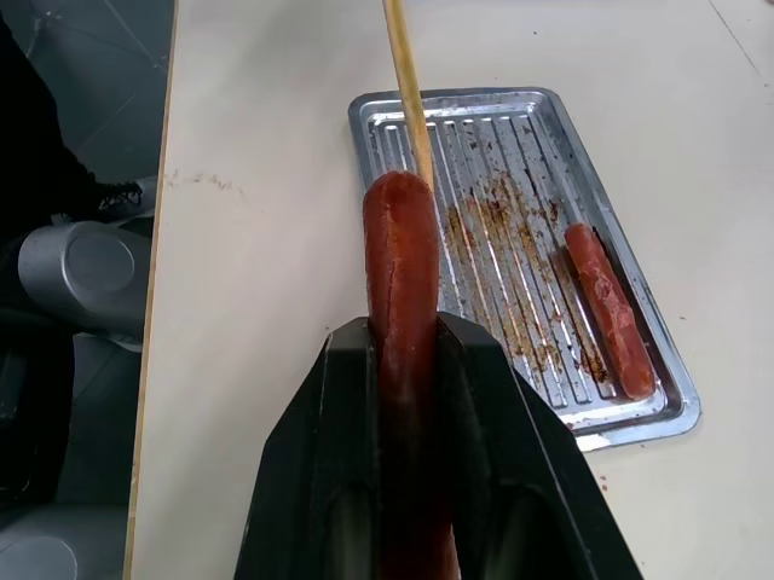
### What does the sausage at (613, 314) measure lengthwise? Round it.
About 9 cm

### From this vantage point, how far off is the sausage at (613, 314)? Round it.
About 23 cm

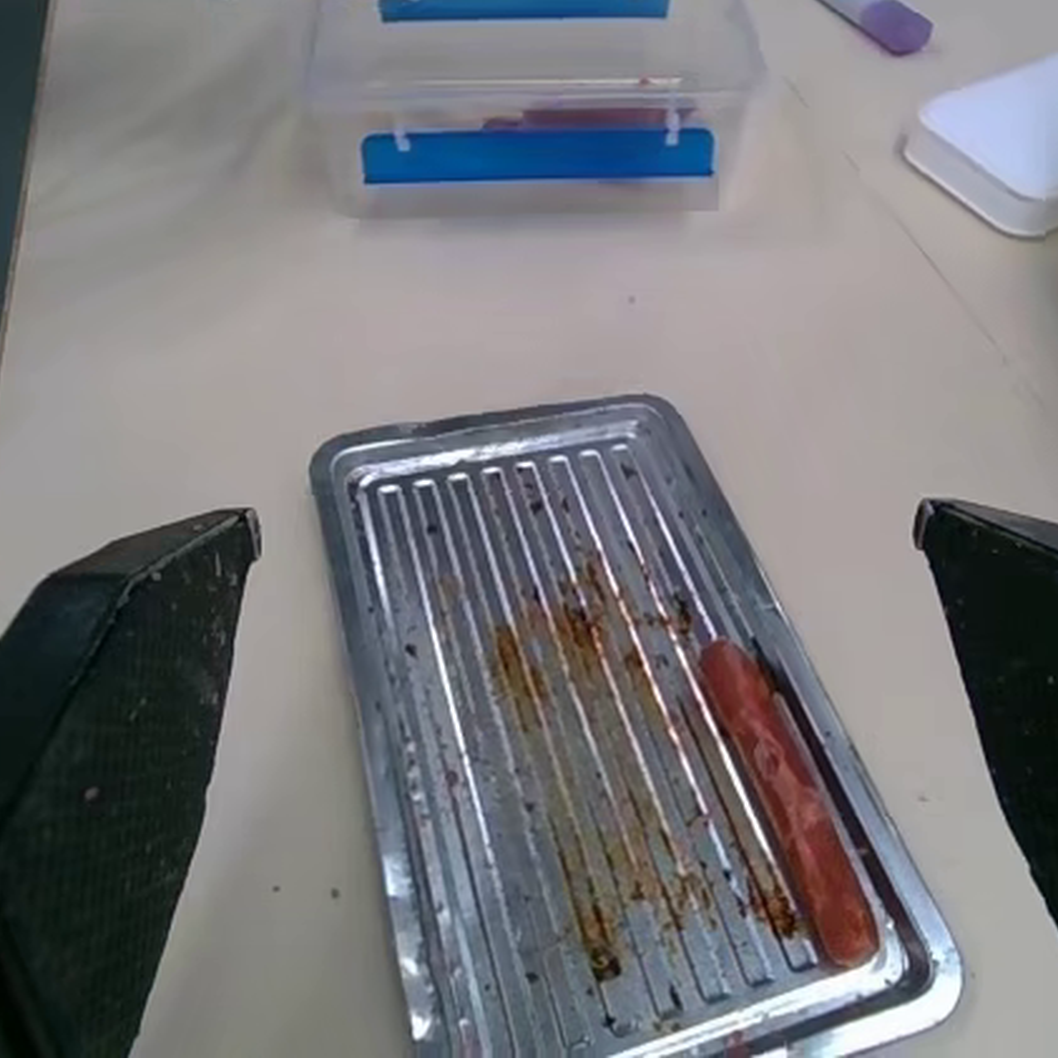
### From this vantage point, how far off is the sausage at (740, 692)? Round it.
About 28 cm

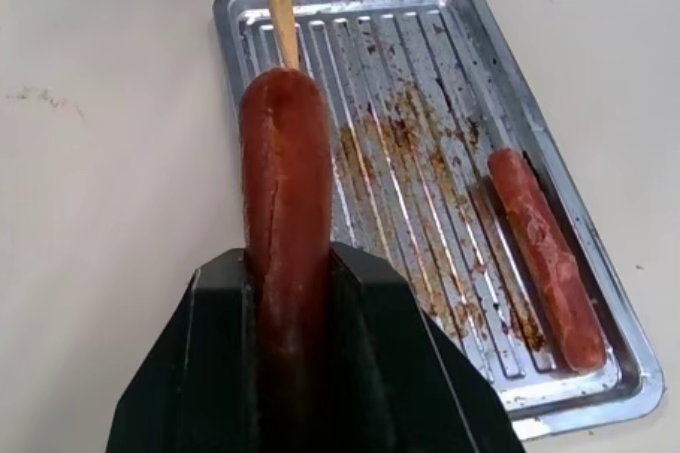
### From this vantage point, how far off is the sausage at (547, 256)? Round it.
About 22 cm

